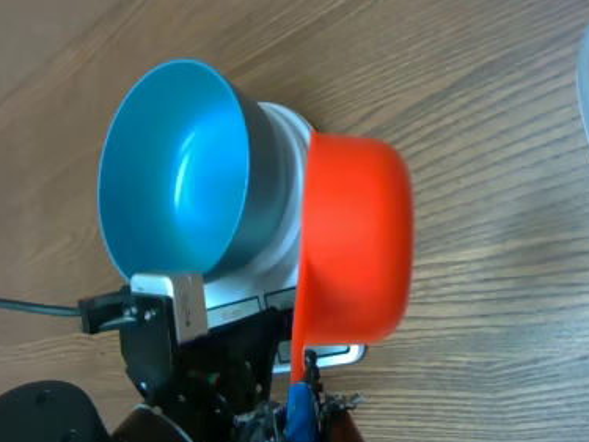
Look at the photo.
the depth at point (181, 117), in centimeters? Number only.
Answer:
41.9
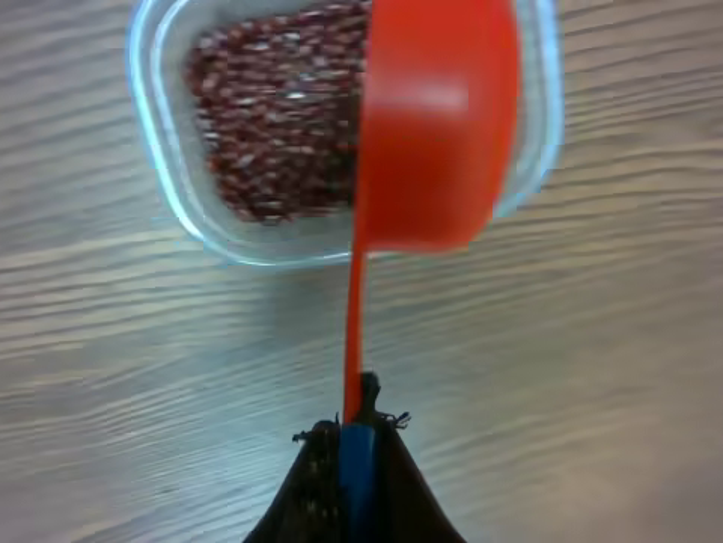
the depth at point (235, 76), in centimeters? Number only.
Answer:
21.0
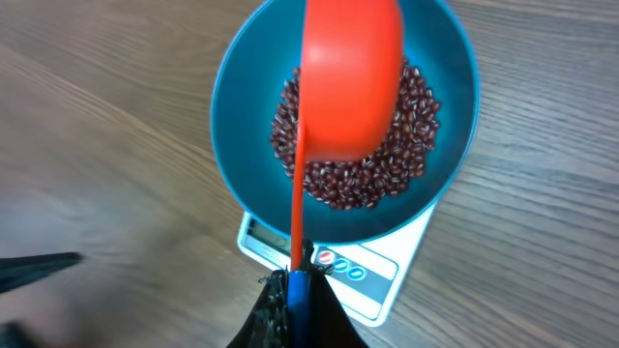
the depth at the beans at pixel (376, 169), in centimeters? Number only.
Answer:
22.0
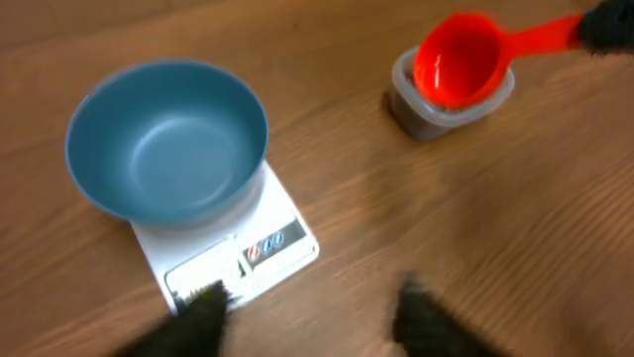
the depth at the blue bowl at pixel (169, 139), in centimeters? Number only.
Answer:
34.3
